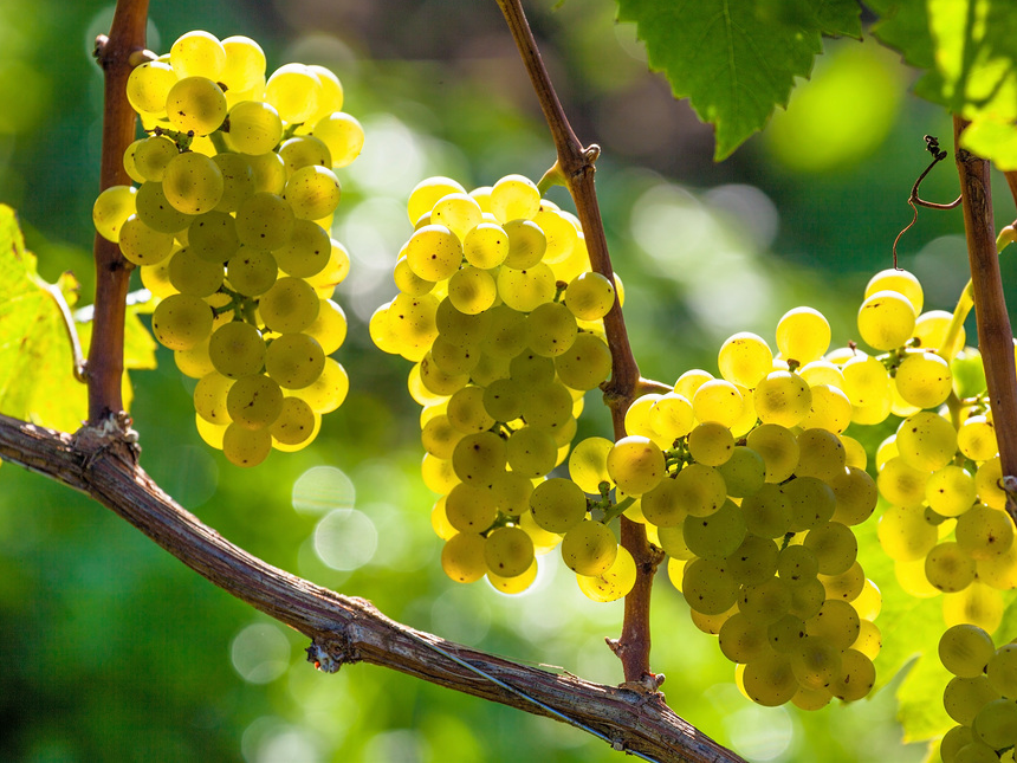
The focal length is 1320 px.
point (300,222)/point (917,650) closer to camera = Point (300,222).
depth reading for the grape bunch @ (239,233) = 15 inches.
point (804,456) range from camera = 14 inches.
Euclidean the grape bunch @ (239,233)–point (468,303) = 3 inches.
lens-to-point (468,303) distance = 14 inches.
